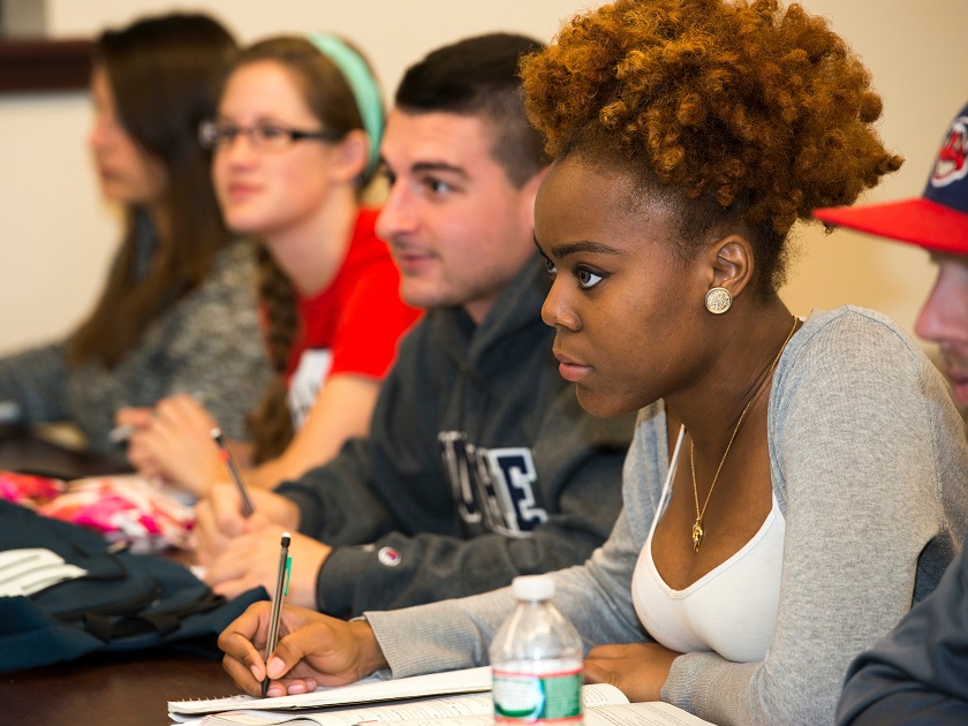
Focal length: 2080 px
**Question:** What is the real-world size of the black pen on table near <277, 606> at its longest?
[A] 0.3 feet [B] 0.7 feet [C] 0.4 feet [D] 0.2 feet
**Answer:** C

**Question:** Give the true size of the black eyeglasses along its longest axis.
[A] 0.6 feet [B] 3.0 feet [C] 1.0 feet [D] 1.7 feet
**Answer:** A

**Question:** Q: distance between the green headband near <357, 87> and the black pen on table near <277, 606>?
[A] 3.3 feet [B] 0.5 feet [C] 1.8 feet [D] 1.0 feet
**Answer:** A

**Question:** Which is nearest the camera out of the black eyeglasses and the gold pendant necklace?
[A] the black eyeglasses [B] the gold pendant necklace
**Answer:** B

